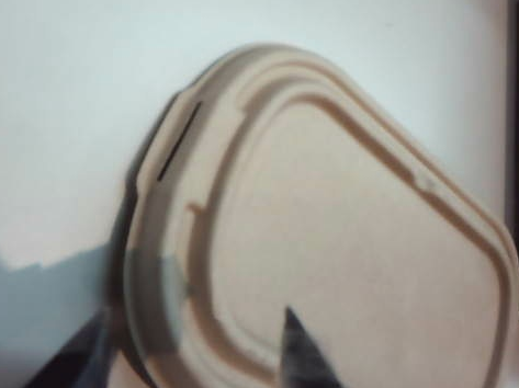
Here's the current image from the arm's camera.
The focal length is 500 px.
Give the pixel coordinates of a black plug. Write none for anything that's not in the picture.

none

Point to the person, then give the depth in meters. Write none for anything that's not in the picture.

none

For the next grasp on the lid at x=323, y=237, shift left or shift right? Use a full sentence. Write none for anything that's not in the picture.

Relative to my fingers, the lid at x=323, y=237 is on my right.

